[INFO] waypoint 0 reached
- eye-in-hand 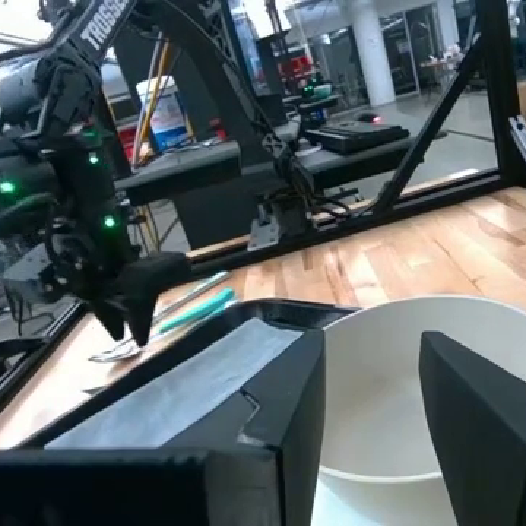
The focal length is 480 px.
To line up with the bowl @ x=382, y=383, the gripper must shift right.
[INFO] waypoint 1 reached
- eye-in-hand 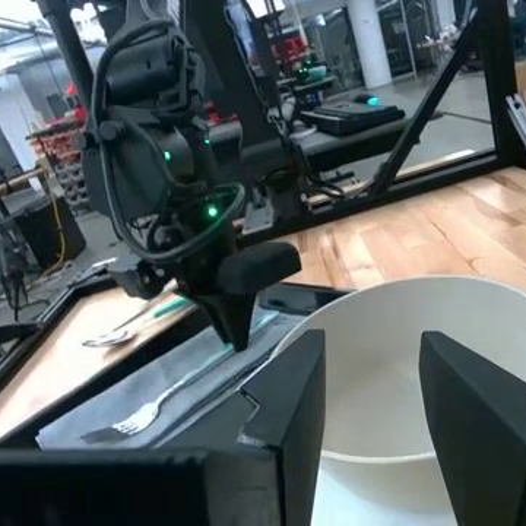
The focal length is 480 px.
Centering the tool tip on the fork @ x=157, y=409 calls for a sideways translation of 15.6 cm left.
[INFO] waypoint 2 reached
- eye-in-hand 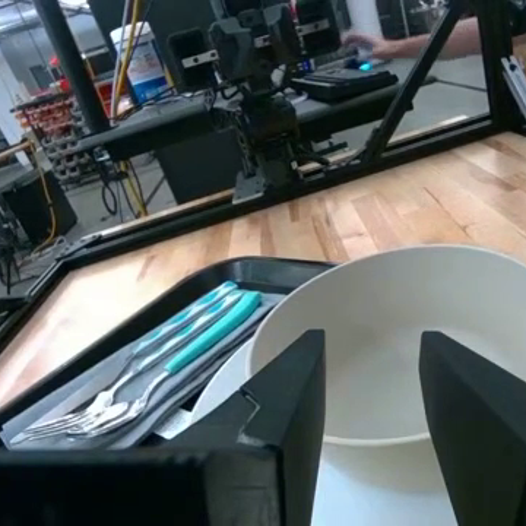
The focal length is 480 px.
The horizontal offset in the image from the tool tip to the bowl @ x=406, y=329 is 4.4 cm right.
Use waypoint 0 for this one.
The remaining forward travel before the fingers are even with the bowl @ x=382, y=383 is 19.8 cm.
